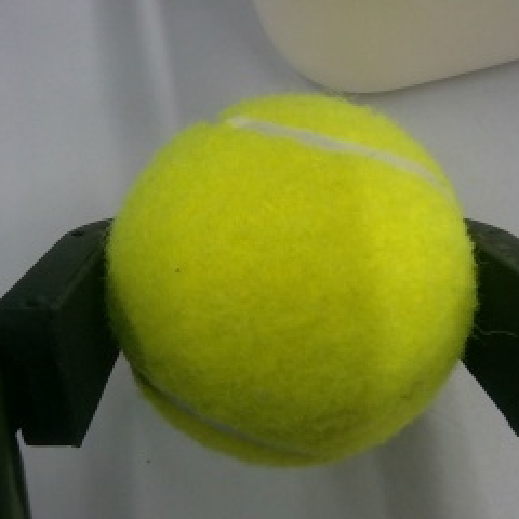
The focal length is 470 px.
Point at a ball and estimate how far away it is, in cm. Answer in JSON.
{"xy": [293, 277], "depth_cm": 6.7}
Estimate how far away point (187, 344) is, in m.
0.071
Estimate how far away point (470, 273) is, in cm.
7.8
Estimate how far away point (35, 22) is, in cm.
17.4
